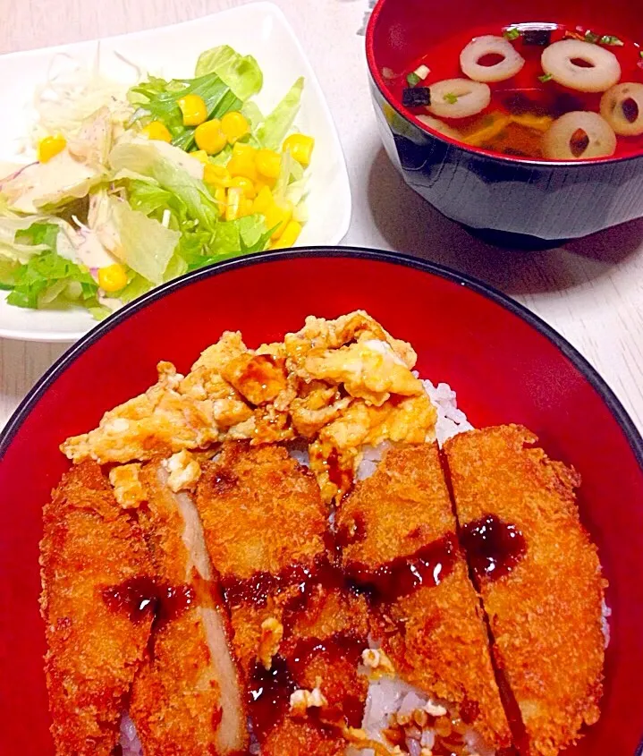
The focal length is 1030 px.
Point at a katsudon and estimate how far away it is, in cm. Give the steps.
Pixel: (314, 565)
Opposite edges: (41, 543), (604, 588)
Size in the image = √((604 - 41)² + (588 - 543)²) = 565 px
Actual size ≈ 15.0 cm
Depth = focal length × actual size / size in the image = 1030 × 15.0 / 565 = 27.3 cm
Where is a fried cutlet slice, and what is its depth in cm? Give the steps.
Pixel: (283, 596)
Opposite edges: (245, 445), (323, 751)
Size in the image = √((323 - 245)² + (751 - 445)²) = 316 px
Actual size ≈ 8.3 cm
Depth = focal length × actual size / size in the image = 1030 × 8.3 / 316 = 27.1 cm
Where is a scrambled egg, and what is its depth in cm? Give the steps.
Pixel: (275, 402)
Opposite edges: (61, 447), (420, 383)
Size in the image = √((420 - 61)² + (447 - 383)²) = 365 px
Actual size ≈ 10.5 cm
Depth = focal length × actual size / size in the image = 1030 × 10.5 / 365 = 29.6 cm
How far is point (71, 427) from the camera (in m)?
0.294
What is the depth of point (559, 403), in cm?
28.6
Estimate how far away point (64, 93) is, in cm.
38.2
